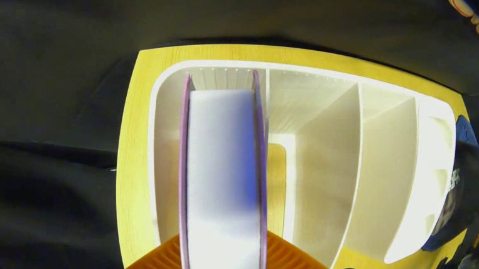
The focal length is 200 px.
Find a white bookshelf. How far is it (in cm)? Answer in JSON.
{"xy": [376, 169], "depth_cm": 24.1}
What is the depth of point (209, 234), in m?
0.086
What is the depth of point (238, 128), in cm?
10.4
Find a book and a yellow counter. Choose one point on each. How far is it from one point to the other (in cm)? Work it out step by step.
Book: pixel (223, 213), depth ≈ 9.0 cm
Yellow counter: pixel (132, 169), depth ≈ 33.6 cm
Offset across the image ≈ 17.0 cm
Depth offset = 33.6 - 9.0 = 24.6 cm
Total distance = √(offset across the image² + depth offset²) = √(17.0² + 24.6²) = 29.9 cm
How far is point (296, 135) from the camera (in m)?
0.329
